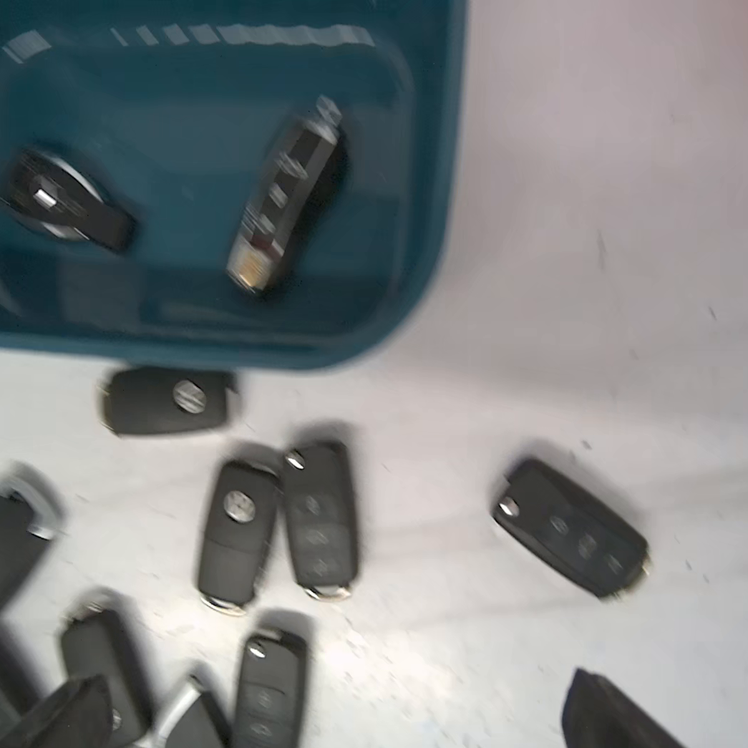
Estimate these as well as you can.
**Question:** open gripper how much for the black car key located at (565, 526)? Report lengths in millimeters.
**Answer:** 33

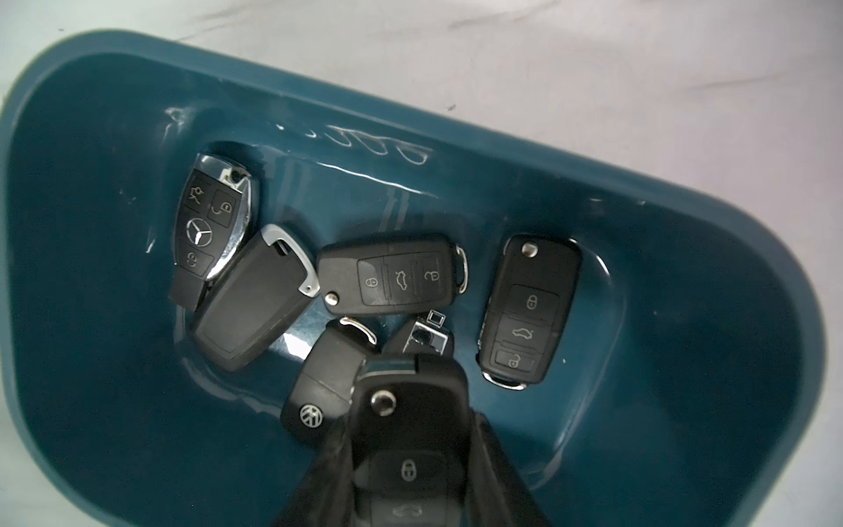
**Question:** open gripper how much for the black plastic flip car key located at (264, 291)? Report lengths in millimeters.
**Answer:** 38

